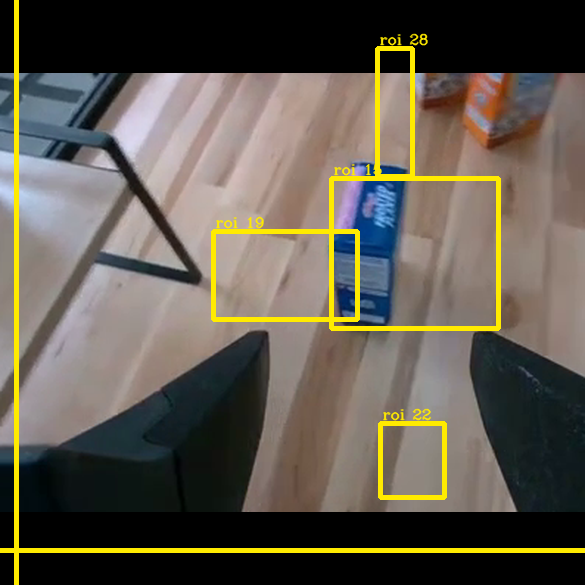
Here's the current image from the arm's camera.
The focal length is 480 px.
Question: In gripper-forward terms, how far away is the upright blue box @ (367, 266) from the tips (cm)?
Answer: 19.6 cm

